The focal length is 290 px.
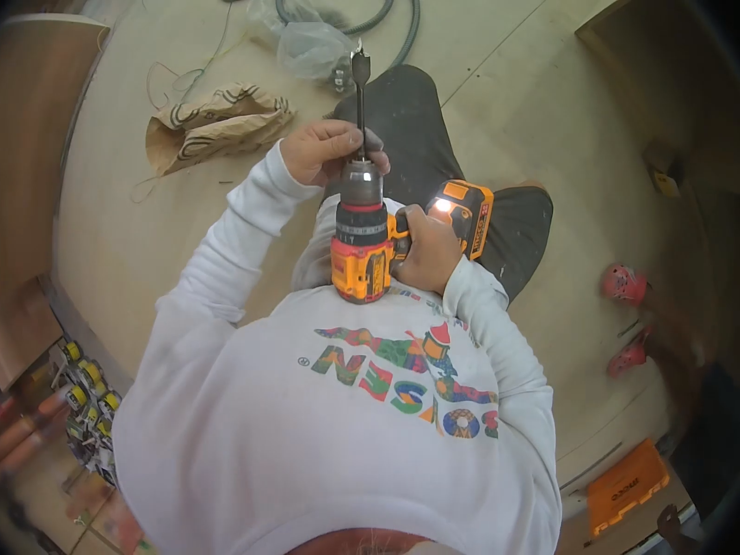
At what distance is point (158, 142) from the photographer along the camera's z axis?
44.3 centimetres

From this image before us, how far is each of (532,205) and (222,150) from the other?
69.3 centimetres

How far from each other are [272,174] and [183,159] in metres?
0.40

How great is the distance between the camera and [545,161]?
54.7cm

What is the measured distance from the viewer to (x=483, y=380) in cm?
30.3

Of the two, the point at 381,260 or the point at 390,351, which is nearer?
the point at 390,351

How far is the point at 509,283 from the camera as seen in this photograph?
460 millimetres

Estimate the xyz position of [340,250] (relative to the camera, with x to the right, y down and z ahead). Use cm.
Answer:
(-3.0, -2.8, 28.8)

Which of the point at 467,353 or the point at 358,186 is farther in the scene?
the point at 467,353

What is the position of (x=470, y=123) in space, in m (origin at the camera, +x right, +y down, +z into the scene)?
(0.241, -0.361, 0.570)

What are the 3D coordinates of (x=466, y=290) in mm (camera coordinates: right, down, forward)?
(117, 15, 330)

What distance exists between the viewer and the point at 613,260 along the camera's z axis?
0.60 metres

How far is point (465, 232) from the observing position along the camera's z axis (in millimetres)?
385

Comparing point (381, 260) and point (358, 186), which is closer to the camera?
point (358, 186)

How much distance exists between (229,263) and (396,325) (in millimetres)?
193

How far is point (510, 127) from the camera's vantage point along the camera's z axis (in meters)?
0.55

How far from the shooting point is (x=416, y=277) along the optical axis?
341mm

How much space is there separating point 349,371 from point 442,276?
169 millimetres

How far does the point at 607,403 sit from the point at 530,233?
1.07 meters

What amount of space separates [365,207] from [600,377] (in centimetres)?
112.2

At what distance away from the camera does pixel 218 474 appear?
0.394 feet
